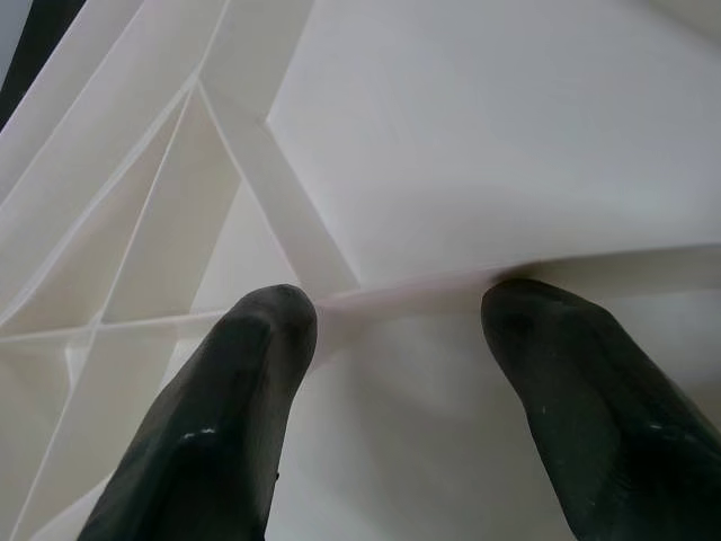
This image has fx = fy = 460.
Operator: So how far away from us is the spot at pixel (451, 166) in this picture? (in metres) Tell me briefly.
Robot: About 0.123 metres from the camera.
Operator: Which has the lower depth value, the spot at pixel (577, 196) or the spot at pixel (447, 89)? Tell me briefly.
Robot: The spot at pixel (577, 196) sits closer.
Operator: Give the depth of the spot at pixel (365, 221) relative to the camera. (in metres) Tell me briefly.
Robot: Approximately 0.132 metres.
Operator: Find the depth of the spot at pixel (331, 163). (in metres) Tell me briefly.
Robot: I'd say 0.145 metres.
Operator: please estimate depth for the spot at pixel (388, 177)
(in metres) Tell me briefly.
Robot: The depth is 0.132 metres.
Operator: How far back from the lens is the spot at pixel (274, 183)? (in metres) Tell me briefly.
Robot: 0.156 metres, roughly.
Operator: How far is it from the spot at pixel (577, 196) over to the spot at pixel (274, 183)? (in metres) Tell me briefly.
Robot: ~0.095 metres
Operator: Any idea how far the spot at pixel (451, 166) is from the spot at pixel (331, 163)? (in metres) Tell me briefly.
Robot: 0.041 metres or so.
